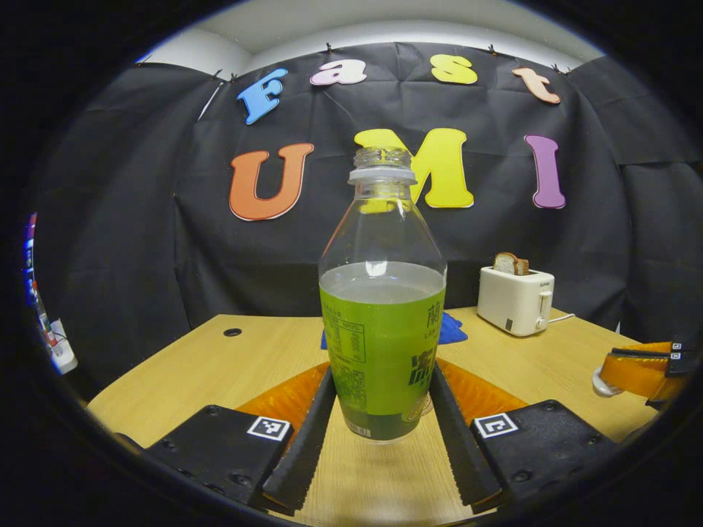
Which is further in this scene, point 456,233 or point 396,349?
point 456,233

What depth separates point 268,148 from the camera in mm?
657

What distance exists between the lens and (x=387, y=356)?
8.9 cm

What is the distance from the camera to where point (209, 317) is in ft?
2.22

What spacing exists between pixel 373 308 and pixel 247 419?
74 mm

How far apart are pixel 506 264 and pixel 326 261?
53.1 centimetres

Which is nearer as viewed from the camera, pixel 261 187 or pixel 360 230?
pixel 360 230

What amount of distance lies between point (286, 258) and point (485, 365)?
56.6 centimetres

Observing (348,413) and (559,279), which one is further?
(559,279)

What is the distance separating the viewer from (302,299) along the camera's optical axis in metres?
0.66

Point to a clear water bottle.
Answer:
[383,321]

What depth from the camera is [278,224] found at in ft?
2.11

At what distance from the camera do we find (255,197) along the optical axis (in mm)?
654

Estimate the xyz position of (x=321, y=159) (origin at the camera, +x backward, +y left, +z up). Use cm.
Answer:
(-63.5, 9.9, 35.3)

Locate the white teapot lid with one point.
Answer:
(599, 383)

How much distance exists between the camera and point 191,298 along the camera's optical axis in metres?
0.66

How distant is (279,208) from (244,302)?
344 millimetres

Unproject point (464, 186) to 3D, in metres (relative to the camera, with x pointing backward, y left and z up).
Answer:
(-0.587, -0.321, 0.259)

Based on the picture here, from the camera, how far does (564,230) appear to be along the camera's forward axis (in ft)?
1.76
